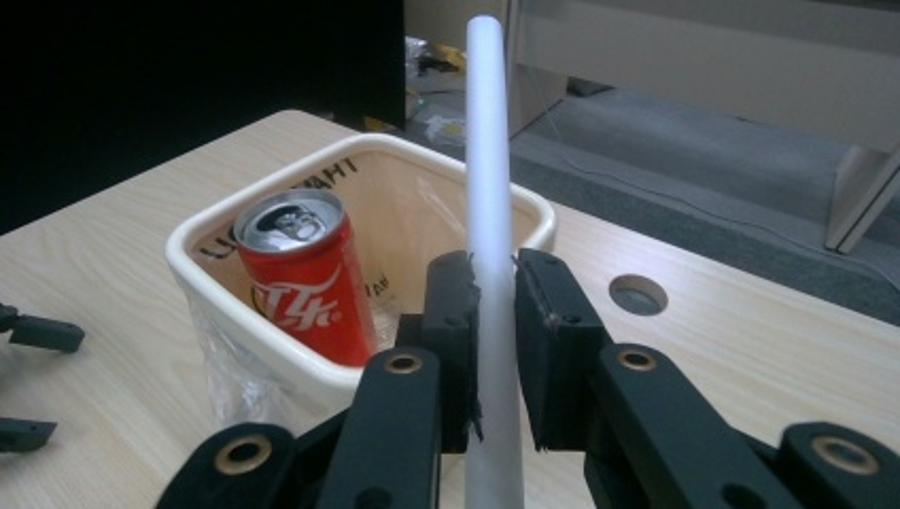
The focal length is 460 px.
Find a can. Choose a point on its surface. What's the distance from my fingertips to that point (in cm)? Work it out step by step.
Where the fingertips would meet: pixel (485, 281), depth ≈ 11.2 cm
Can: pixel (291, 227), depth ≈ 22.7 cm
Ahead = object depth - fingertip depth = 22.7 - 11.2 = 11.5 cm
Right of the fingertips ≈ -8.6 cm
Down from the fingertips ≈ -1.9 cm
Distance = √(ahead² + right² + down²) = √(11.5² + (-8.6)² + (-1.9)²) = 14.5 cm
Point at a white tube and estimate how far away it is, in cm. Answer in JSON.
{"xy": [495, 454], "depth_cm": 8.0}
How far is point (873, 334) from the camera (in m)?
0.367
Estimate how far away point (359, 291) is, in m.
0.253
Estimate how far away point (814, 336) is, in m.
0.365
